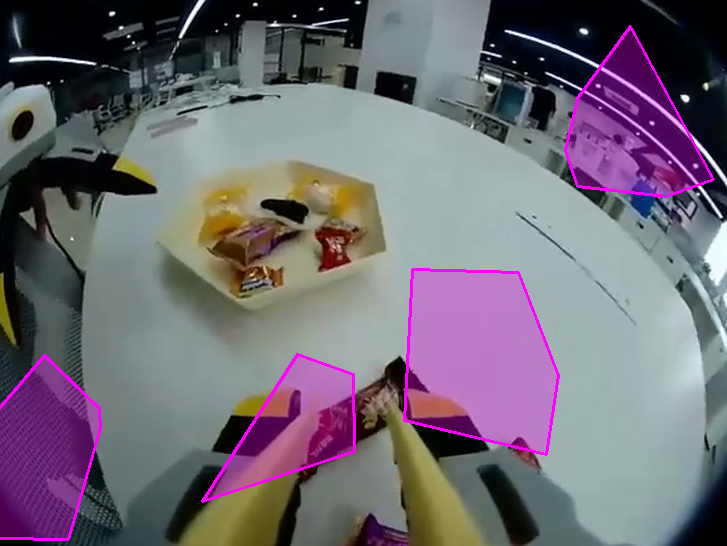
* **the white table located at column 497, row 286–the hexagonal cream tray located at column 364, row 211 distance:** 15.8 centimeters
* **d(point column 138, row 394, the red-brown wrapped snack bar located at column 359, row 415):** 15.1 centimeters
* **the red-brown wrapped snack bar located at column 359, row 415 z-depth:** 13.3 centimeters
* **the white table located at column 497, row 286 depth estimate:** 24.9 centimeters
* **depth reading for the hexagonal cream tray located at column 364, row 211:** 26.8 centimeters
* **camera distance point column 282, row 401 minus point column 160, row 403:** -2.9 centimeters
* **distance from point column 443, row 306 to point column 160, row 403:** 22.9 centimeters
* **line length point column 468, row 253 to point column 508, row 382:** 15.0 centimeters
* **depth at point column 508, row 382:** 17.2 centimeters
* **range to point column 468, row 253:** 27.9 centimeters
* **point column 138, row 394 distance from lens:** 11.7 centimeters
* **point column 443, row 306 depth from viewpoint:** 21.9 centimeters
